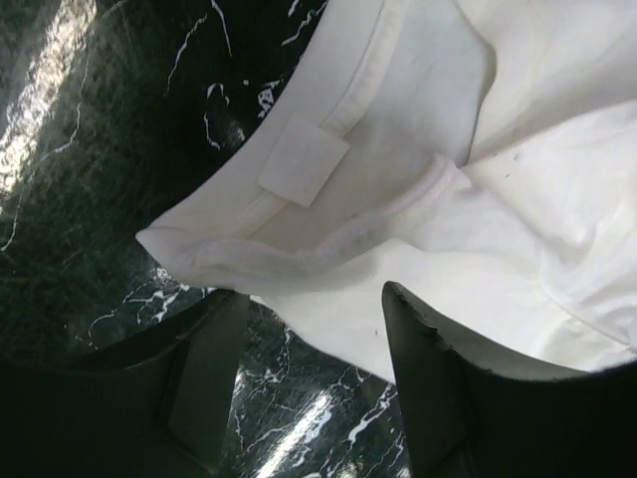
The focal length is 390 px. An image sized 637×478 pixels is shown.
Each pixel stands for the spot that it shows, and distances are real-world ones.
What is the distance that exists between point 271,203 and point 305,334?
7.6 cm

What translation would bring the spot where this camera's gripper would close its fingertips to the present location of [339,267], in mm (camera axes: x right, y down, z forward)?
(10, -9, 18)

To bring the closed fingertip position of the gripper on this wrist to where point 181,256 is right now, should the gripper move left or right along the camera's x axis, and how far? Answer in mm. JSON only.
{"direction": "left", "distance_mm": 49}

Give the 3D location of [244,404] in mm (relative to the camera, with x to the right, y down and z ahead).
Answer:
(-42, 90, 214)

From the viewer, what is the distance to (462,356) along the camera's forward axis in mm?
79

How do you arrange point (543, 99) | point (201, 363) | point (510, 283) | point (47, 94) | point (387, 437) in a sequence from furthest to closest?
point (387, 437) > point (510, 283) > point (543, 99) > point (47, 94) > point (201, 363)

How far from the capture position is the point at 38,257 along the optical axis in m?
0.140

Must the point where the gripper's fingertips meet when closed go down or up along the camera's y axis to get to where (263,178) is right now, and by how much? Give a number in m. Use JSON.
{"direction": "up", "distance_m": 0.044}

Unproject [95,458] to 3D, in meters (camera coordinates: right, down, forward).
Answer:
(-0.034, 0.032, 0.058)

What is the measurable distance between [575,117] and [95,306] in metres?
0.231

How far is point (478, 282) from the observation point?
219 millimetres

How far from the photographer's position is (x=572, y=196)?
0.709 feet

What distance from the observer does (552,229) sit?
0.722 feet

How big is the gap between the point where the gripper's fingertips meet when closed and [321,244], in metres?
0.021

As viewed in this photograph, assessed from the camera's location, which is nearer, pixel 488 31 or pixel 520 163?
pixel 488 31

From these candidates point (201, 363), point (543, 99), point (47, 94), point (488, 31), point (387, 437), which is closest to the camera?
point (201, 363)

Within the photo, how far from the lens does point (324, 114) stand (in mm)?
150

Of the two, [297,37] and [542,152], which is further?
[542,152]

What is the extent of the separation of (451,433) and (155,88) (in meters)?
0.131

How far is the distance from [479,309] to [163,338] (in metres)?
0.197

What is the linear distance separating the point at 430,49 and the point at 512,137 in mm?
60

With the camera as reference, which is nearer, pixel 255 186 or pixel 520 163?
pixel 255 186

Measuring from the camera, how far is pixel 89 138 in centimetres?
12.8

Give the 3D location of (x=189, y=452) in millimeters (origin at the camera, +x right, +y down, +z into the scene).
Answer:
(-30, 49, 89)

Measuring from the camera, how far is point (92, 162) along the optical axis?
0.132 m

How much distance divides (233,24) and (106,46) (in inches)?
1.57

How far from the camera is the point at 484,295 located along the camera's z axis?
0.228 meters
